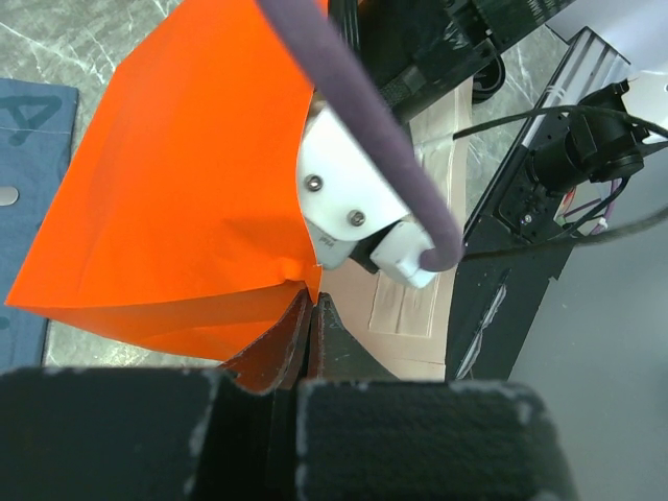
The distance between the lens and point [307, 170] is 5 in.
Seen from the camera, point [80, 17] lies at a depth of 16 in.
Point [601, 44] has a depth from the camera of 25 in.
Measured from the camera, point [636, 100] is 15 in away.
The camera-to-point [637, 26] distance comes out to 24 in.
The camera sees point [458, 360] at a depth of 17 in.
